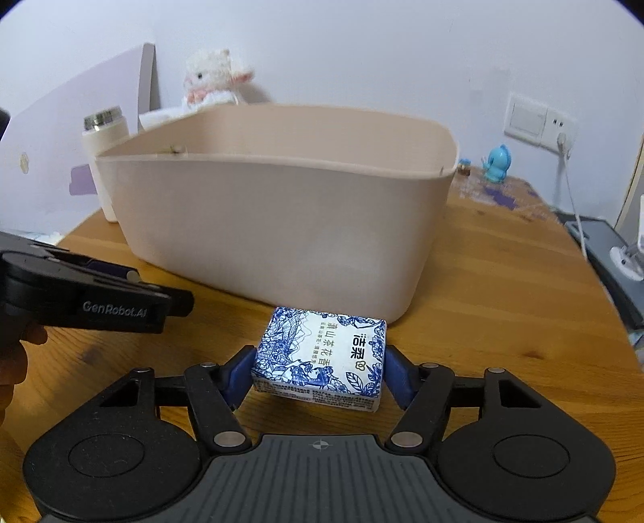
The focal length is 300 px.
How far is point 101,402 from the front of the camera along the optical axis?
6.2 centimetres

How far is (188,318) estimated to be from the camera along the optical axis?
0.219 meters

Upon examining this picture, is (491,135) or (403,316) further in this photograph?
(491,135)

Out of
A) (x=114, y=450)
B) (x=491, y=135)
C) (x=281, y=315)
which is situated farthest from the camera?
(x=491, y=135)

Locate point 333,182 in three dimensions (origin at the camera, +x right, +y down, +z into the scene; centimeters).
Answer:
(0.7, -4.6, 13.3)

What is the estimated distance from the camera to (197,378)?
0.086 metres

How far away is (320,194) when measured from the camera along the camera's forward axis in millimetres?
140

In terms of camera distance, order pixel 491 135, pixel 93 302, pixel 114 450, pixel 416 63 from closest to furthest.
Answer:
pixel 114 450
pixel 93 302
pixel 416 63
pixel 491 135

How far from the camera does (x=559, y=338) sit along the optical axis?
19.8 centimetres

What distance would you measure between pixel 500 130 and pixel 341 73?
0.339 metres

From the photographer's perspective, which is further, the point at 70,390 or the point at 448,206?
the point at 448,206

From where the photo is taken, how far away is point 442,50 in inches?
15.95

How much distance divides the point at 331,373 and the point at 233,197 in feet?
0.347

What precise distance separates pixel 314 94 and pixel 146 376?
2.005ft

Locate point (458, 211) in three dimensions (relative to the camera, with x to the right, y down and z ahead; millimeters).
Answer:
(185, -94, 363)

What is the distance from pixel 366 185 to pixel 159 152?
0.902ft

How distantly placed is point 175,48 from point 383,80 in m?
0.492

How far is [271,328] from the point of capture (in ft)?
0.472

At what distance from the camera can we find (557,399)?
156 mm

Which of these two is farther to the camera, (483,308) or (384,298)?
(483,308)

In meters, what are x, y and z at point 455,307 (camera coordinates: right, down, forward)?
(0.112, 0.021, 0.230)

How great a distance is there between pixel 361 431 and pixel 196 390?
0.112 metres

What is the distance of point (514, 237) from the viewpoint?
0.322 meters
